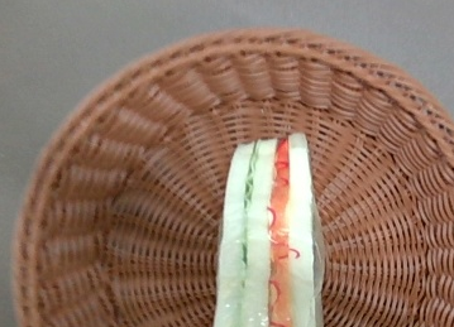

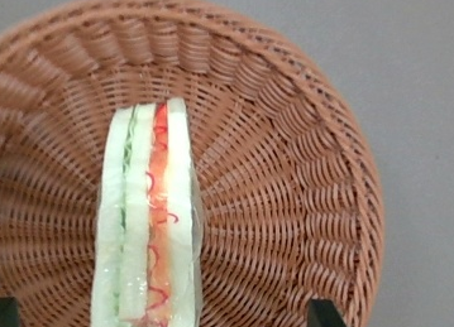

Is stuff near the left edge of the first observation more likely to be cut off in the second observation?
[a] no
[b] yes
[b] yes
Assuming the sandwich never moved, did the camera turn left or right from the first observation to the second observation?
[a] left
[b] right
[b] right
